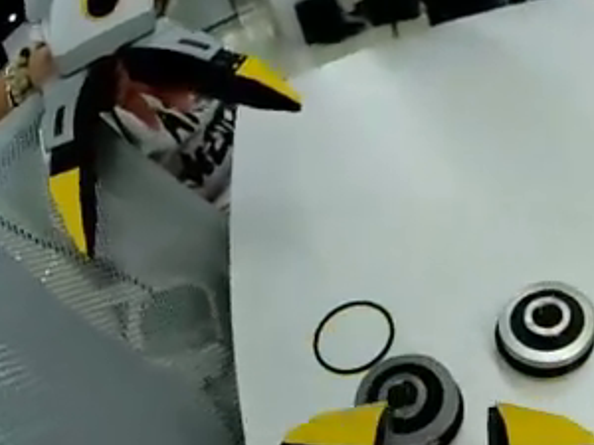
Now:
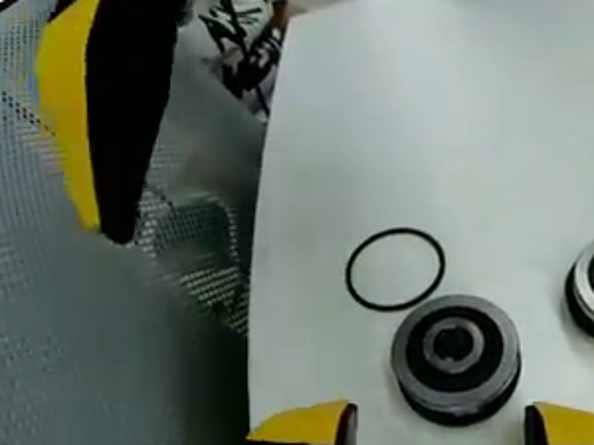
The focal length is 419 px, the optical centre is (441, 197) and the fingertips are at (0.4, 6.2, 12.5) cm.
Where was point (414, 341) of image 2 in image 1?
[372, 396]
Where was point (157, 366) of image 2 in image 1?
[163, 439]
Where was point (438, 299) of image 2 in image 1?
[389, 360]
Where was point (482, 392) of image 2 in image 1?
[428, 433]
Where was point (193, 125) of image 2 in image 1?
[160, 218]
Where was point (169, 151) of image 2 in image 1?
[141, 243]
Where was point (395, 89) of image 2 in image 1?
[338, 169]
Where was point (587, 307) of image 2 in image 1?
[512, 351]
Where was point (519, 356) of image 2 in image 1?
[461, 399]
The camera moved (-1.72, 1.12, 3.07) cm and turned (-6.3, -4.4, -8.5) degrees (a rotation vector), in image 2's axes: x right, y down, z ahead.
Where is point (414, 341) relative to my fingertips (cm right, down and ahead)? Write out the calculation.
Same point in image 1: (372, 396)
Lens distortion: too large to triangulate
Depth ≈ 13.2 cm
Right of the camera ≈ -0.9 cm
Down from the camera ≈ 4.7 cm
Offset = (right, down, depth) − fingertips = (-0.9, 4.7, 13.2) − (0.4, 6.2, 12.5) = (-1.3, -1.5, 0.7) cm
Between the fingers? maybe
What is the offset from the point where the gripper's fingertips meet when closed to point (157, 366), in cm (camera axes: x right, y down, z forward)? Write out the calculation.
Same point in image 1: (163, 439)
Lens distortion: too large to triangulate
Depth ≈ 13.8 cm
Right of the camera ≈ -12.1 cm
Down from the camera ≈ 7.2 cm
Offset = (right, down, depth) − fingertips = (-12.1, 7.2, 13.8) − (0.4, 6.2, 12.5) = (-12.5, 1.0, 1.3) cm
Between the fingers? no
